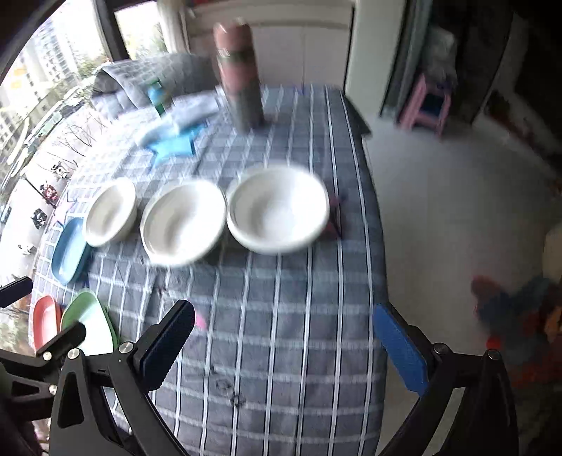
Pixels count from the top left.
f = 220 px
the checked cloth @ x=281, y=315-to-pixel x=419, y=229 depth gap:
678 millimeters
estimated depth of pixel x=279, y=305:
257 millimeters
farther target (pixel x=457, y=333, pixel x=177, y=395):
pixel x=457, y=333
distant one of pixel x=135, y=203, pixel x=214, y=83:
pixel x=214, y=83
distance from camera to pixel x=138, y=141:
382 millimeters
